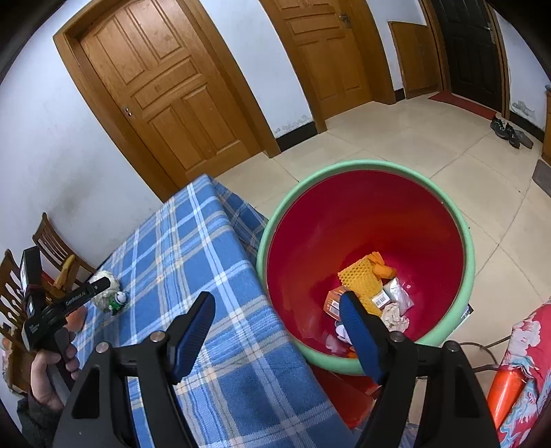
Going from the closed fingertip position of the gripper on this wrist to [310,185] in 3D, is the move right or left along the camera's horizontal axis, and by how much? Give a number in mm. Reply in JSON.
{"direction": "right", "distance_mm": 45}

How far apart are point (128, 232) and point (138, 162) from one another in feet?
2.046

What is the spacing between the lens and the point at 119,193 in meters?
1.250

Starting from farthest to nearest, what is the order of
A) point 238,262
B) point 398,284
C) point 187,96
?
1. point 187,96
2. point 398,284
3. point 238,262

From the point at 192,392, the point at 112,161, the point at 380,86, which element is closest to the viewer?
the point at 192,392

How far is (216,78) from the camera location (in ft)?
3.894

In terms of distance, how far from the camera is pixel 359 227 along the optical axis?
33.6 centimetres

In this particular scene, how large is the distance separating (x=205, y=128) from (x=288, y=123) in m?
0.645

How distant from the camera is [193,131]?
4.612 feet

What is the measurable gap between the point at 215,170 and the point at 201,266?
162.6cm

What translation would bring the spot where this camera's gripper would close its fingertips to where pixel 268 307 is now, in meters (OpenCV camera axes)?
(-0.007, 0.020, 0.040)

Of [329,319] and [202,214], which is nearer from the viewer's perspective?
[202,214]

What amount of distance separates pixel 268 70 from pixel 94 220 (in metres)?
1.754

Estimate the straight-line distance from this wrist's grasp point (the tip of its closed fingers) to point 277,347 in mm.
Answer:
46

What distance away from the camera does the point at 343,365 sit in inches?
5.43

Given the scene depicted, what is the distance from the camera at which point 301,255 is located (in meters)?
0.325

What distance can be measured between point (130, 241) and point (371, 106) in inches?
85.60

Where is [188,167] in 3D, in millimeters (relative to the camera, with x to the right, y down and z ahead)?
(-728, -598, 1583)

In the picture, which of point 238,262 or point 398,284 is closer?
point 238,262

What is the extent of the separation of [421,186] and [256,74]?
141.0 centimetres

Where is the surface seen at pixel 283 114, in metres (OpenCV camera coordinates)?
(0.053, -0.917, 1.359)

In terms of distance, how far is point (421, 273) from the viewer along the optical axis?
0.305 meters

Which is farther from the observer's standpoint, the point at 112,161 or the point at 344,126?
the point at 344,126

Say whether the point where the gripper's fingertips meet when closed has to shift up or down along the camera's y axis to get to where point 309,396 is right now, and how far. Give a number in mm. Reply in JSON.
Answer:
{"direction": "down", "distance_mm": 68}

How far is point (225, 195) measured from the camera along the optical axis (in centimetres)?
43.3

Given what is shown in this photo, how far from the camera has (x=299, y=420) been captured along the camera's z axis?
0.334 feet

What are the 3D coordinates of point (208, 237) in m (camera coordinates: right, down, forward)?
(-0.085, -0.003, 0.257)
